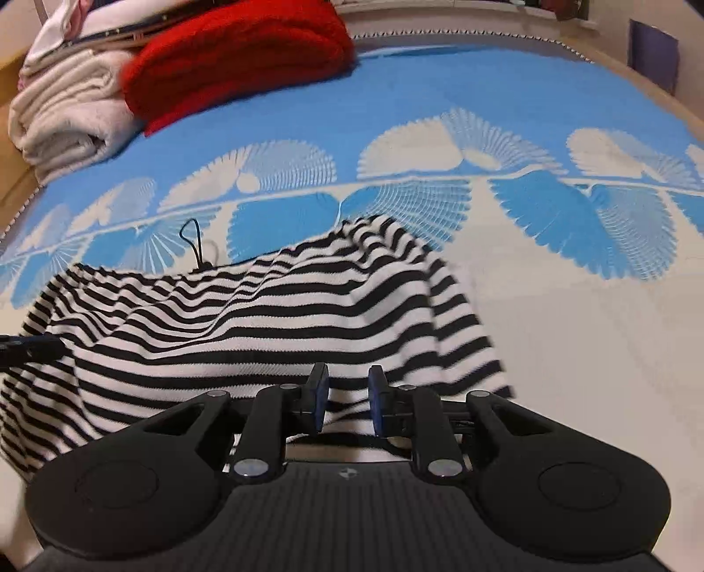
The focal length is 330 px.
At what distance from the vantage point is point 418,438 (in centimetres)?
6.8

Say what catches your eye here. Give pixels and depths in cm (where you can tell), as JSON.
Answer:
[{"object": "blue-and-white blanket", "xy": [396, 115], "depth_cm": 46.8}, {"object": "striped garment", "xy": [263, 325]}]

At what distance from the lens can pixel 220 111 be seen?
64.7cm

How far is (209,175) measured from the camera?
46.1 centimetres

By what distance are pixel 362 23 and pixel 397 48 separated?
1.050 ft

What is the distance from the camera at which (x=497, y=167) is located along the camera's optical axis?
1.136ft

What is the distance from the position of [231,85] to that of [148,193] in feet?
1.205

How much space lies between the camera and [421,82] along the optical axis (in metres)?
0.553

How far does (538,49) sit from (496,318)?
104.8 cm

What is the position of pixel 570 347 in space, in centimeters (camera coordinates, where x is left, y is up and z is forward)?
(-16.7, -3.9, 20.7)

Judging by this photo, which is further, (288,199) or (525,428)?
(288,199)

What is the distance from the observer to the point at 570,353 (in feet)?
0.671

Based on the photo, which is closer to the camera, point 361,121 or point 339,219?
point 339,219

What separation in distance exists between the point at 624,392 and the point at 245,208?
434mm

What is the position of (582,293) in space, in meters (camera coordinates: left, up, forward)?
(-0.199, 0.002, 0.231)

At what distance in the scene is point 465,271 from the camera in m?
0.267

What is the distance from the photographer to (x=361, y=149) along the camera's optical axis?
41.8cm

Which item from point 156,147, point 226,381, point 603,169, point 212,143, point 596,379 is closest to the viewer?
point 226,381
